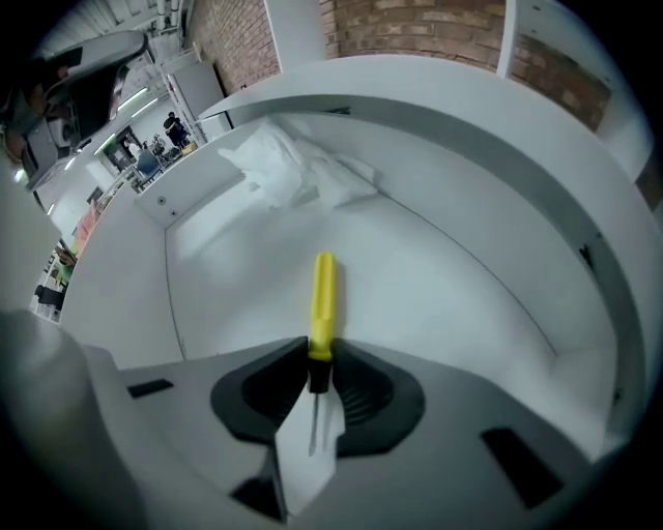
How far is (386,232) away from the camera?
140mm

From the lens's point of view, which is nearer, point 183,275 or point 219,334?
point 219,334

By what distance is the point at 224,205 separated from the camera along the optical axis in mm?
197

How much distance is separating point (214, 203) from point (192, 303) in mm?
159

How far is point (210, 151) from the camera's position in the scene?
183 millimetres

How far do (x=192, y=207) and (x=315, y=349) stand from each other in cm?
29.6

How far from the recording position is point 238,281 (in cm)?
13.4

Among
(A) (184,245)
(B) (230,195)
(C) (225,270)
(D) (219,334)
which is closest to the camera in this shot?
(D) (219,334)

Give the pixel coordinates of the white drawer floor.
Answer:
(434, 289)

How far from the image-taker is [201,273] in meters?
0.14

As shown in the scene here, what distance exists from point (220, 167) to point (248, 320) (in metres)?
0.25

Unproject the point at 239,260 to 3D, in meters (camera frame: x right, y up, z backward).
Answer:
(-0.086, 0.003, -0.145)

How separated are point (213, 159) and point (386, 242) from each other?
286 mm

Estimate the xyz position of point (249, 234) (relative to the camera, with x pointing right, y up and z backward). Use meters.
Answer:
(-0.085, 0.032, -0.161)

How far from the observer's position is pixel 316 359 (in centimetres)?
10.1

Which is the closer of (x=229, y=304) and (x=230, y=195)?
(x=229, y=304)

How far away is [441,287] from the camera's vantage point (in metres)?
0.11

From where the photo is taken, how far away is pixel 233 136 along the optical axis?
0.620ft
